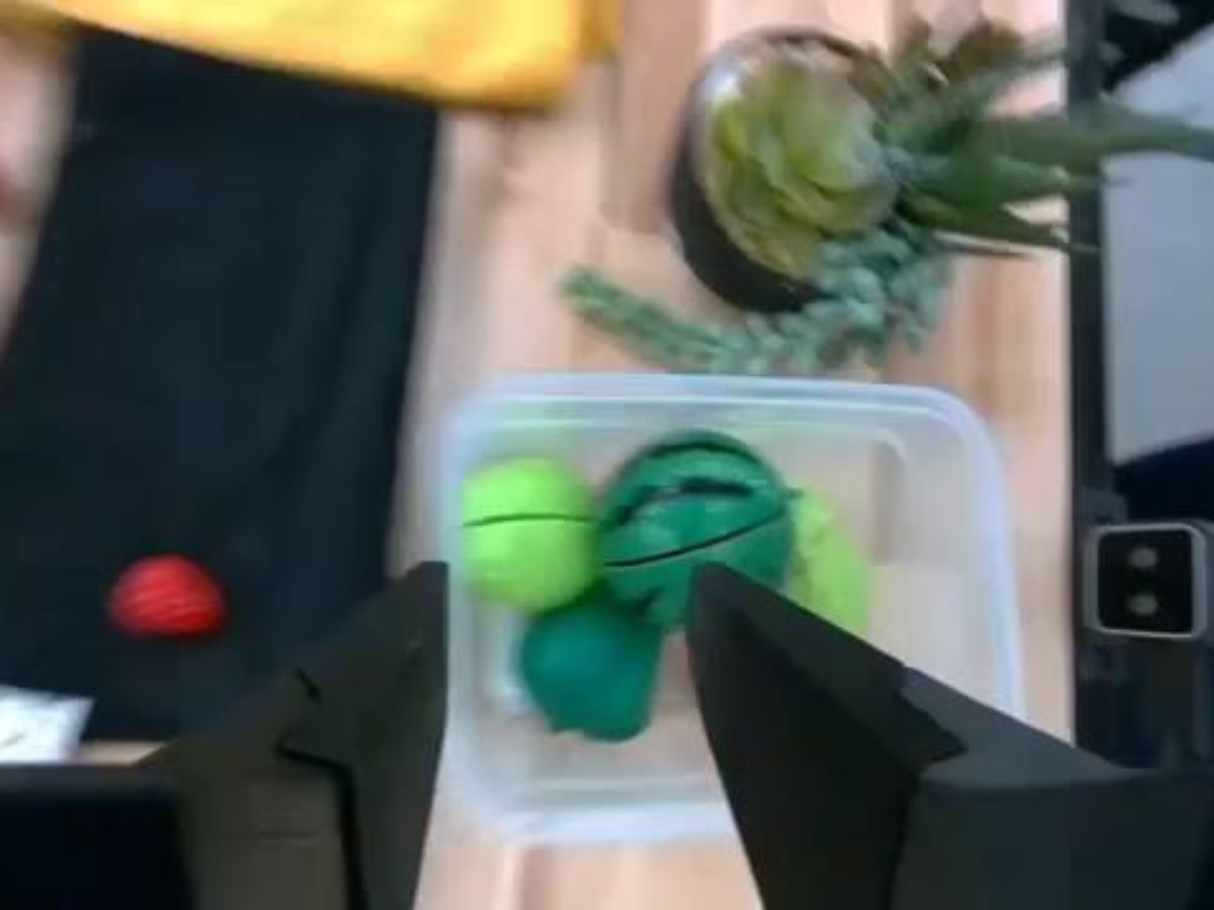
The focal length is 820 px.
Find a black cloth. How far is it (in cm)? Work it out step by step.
Position in the image: (185, 430)
Opposite edges: (115, 737), (262, 71)
Size in the image = sqrt((262 - 115)**2 + (737 - 71)**2) = 682 px
Actual size ~ 24.0 cm
Distance = focal length * actual size / size in the image = 820 * 24.0 / 682 = 28.9 cm
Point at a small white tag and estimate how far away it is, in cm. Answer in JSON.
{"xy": [1, 724], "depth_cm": 26.0}
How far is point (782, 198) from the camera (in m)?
0.267
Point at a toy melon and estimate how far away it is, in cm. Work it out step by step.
Position in the image: (696, 496)
Opposite edges: (602, 557), (784, 487)
Size in the image = sqrt((784 - 602)**2 + (557 - 487)**2) = 195 px
Actual size ~ 5.8 cm
Distance = focal length * actual size / size in the image = 820 * 5.8 / 195 = 24.4 cm
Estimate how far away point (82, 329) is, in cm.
28.1
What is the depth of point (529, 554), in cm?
26.1
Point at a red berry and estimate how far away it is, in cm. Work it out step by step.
Position in the image: (163, 597)
Opposite edges: (112, 596), (221, 596)
Size in the image = 221 - 112 = 109 px
Actual size ~ 3.6 cm
Distance = focal length * actual size / size in the image = 820 * 3.6 / 109 = 27.1 cm
